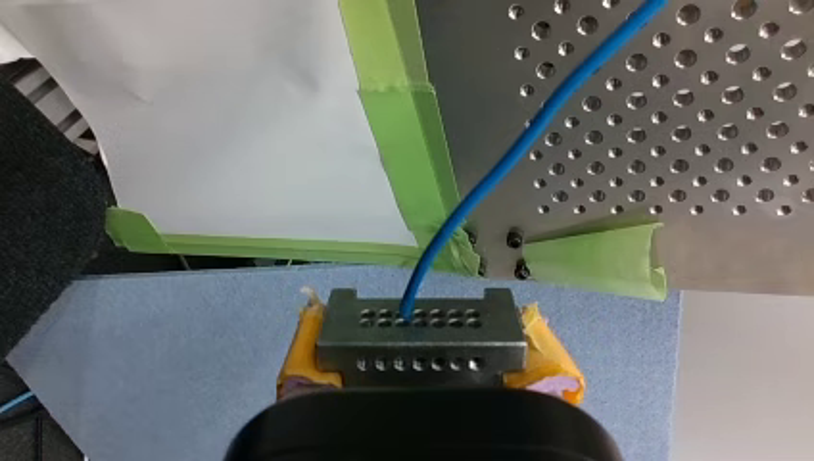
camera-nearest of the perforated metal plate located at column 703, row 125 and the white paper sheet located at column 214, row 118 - The perforated metal plate
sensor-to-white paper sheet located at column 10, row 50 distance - 40.5 cm
